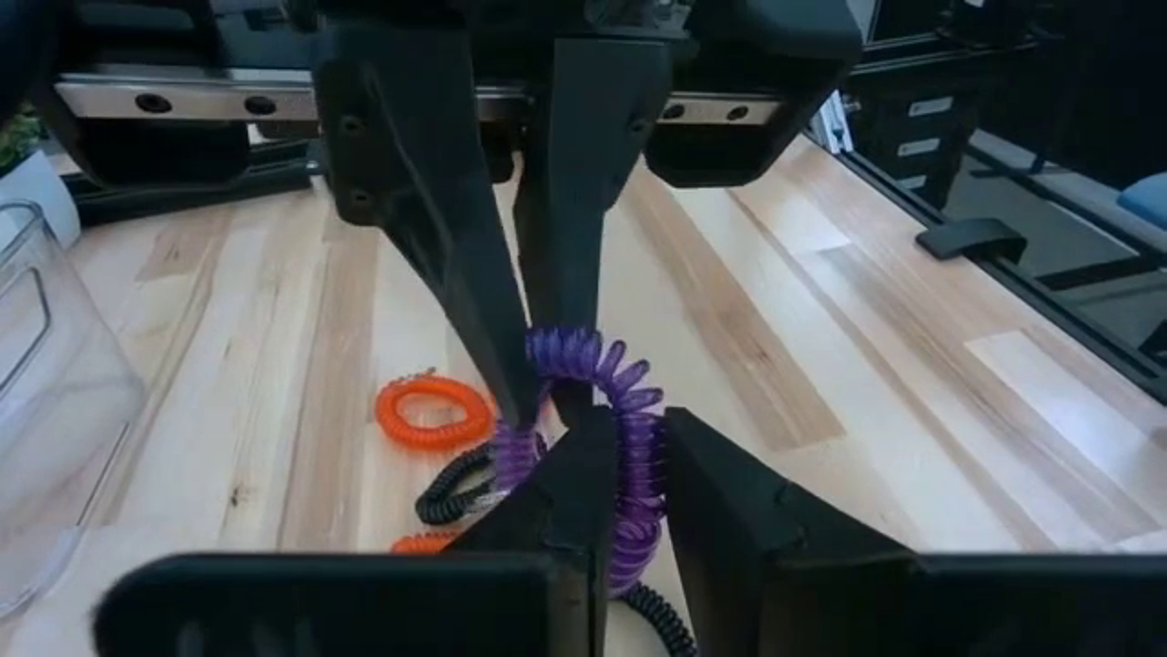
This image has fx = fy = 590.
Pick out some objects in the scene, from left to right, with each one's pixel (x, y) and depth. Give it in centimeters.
clear plastic container: [70, 396], 28.1 cm
black spiral wristband: [648, 603], 21.9 cm

